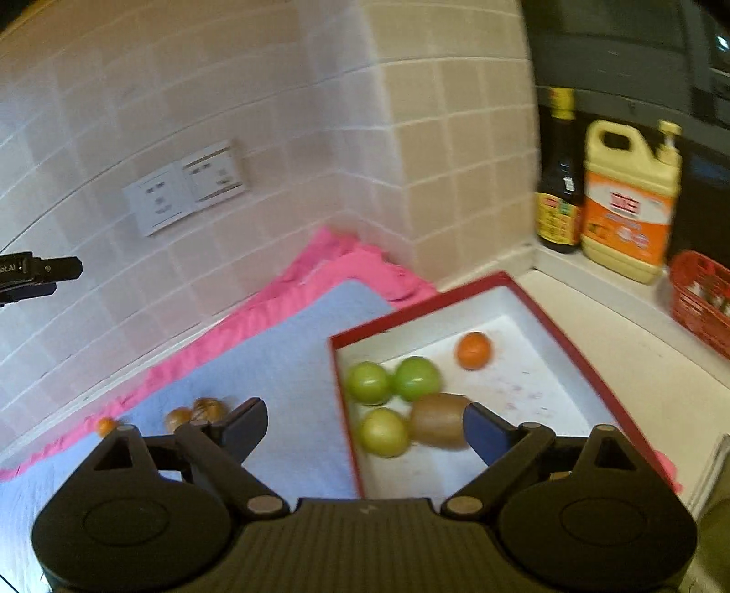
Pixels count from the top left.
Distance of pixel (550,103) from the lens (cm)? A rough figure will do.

That's 38 cm.

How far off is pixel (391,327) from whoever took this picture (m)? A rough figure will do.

Estimated at 0.39 m.

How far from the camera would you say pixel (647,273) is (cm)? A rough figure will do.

Maybe 37 cm.

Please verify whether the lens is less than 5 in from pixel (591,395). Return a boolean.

False

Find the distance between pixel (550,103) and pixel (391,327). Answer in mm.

Best guess: 419 mm.

